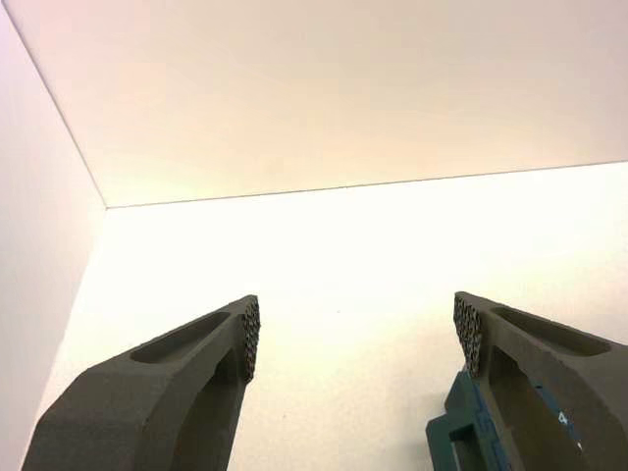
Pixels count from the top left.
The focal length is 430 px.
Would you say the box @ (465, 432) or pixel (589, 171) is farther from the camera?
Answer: pixel (589, 171)
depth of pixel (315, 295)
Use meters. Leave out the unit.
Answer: 0.540
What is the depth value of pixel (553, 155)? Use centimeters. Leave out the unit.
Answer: 65.9
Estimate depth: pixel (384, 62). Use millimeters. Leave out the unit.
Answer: 531
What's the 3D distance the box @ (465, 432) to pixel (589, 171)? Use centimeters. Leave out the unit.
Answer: 52.9
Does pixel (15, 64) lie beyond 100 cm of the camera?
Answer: No
